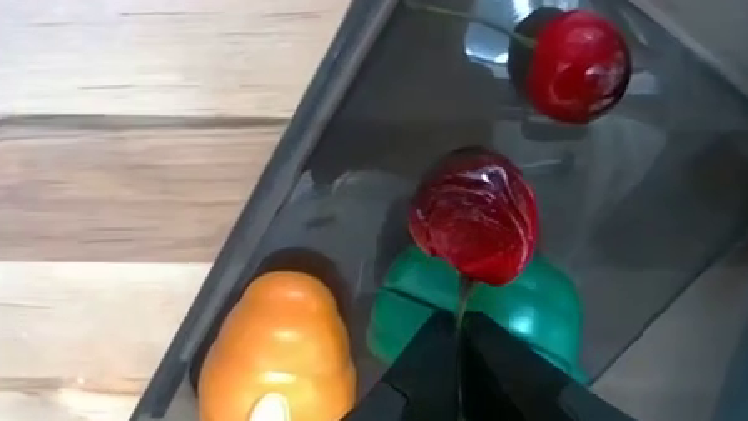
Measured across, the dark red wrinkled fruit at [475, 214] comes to 1.1 inches.
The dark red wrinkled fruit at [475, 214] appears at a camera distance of 4.4 inches.
